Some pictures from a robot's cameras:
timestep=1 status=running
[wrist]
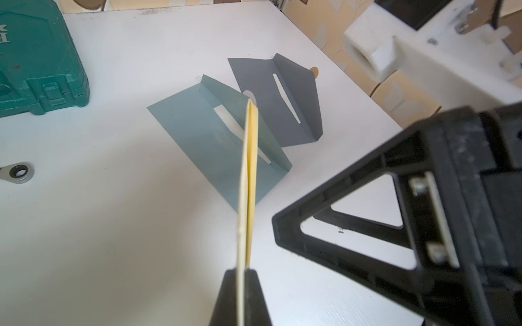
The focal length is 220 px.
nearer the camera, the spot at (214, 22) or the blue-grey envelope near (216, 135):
the blue-grey envelope near (216, 135)
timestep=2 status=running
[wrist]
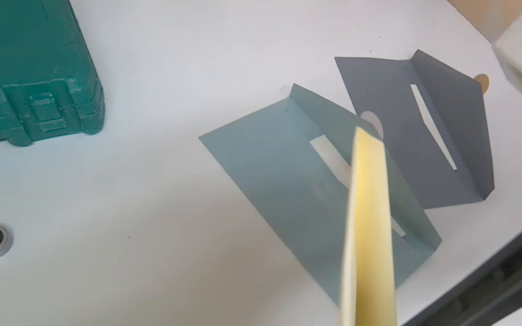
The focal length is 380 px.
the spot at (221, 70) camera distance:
17.5 inches
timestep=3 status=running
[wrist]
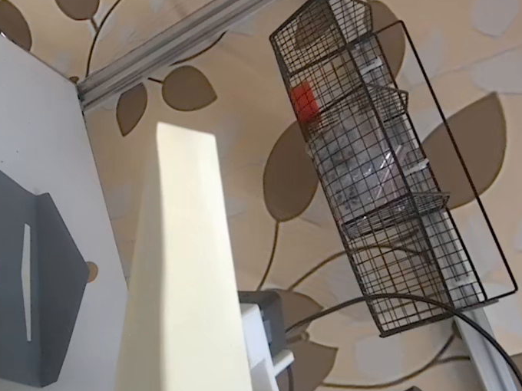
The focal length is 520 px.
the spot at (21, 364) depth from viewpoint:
17.1 inches
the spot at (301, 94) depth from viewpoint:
25.8 inches
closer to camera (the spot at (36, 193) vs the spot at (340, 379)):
the spot at (36, 193)
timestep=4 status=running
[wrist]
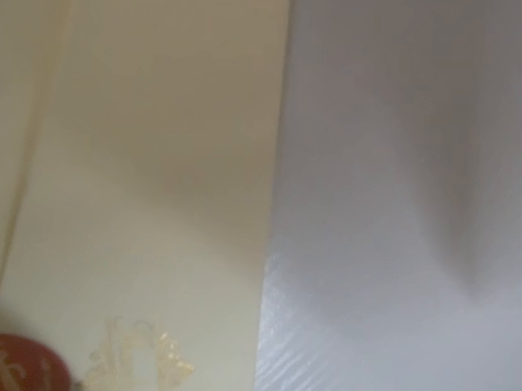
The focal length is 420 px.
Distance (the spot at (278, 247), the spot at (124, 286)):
1.4 inches
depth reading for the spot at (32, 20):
2.7 inches
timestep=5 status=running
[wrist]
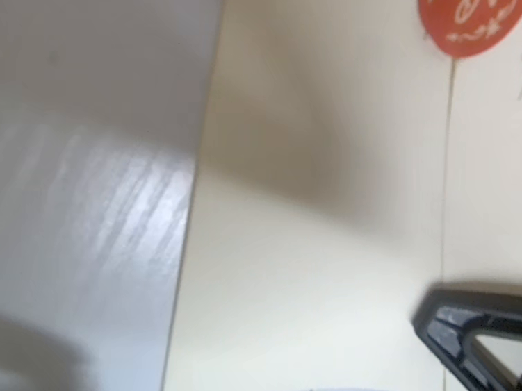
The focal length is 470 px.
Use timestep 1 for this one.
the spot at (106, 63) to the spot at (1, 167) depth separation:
4.8 inches
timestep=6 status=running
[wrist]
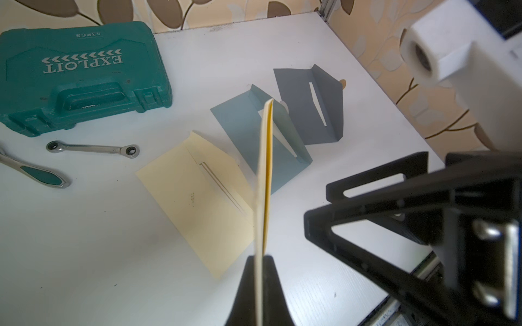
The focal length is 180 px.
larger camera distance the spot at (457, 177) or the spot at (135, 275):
the spot at (135, 275)
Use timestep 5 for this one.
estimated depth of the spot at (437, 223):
5.2 inches
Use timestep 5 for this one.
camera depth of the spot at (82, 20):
2.8 inches
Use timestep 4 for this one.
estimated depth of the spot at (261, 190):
3.5 inches
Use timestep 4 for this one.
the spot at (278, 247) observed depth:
3.8 inches
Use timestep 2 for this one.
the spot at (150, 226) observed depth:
12.5 inches
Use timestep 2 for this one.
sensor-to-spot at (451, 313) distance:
4.1 inches
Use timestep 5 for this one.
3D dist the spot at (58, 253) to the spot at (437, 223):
3.9 inches
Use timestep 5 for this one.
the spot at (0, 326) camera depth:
3.6 inches
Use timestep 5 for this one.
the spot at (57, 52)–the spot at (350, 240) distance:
3.1 inches
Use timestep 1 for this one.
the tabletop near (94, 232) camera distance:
9.1 inches
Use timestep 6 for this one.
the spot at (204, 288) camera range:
10.6 inches
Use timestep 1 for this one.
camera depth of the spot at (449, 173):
3.2 inches
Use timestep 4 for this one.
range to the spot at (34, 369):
3.7 inches
